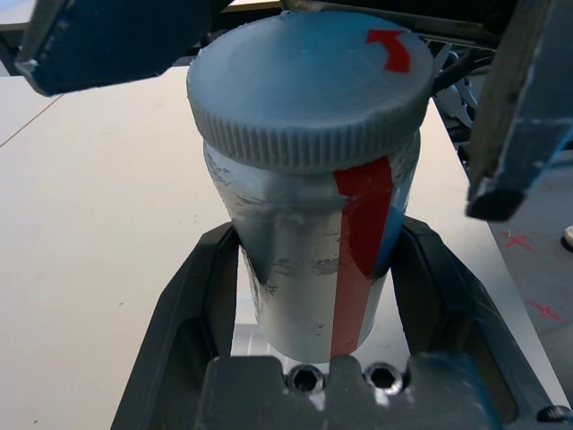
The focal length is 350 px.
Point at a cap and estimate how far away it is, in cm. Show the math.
Location: (295, 91)
Edge pixels: (188, 92), (429, 92)
Apparent span = 429 - 188 = 241 px
Actual span ≈ 5.3 cm
Depth = focal length × actual span / apparent span = 350 × 5.3 / 241 = 7.7 cm
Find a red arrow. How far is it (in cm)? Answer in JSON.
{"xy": [398, 58], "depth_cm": 7.7}
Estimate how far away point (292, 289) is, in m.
0.111
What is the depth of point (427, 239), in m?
0.106
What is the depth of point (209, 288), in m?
0.096
